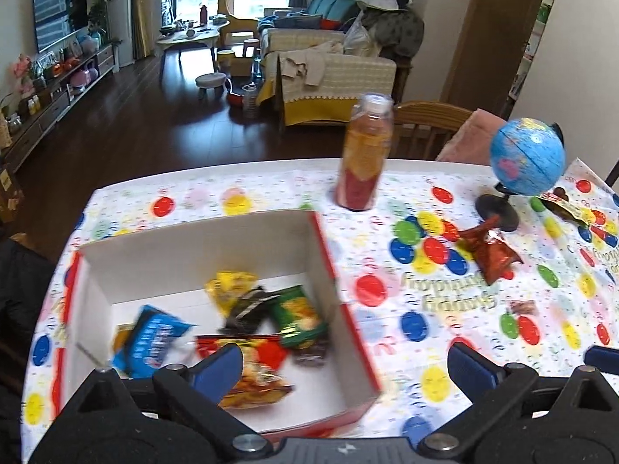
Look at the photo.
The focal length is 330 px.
The dark red packet is the target. Which way does the drink bottle have to move in the image to reach it, right or left?
Answer: Right.
In relation to the blue globe, is the drink bottle right or left in the image?
Answer: Left.
Which way, up or down in the image, would the dark red packet have to slide to end up at the drink bottle?
Answer: Up.
Which vertical direction in the frame gets the blue globe over to the dark red packet?
Answer: Down.
Is the drink bottle less than 5 centimeters wide? Return a boolean.
Answer: False
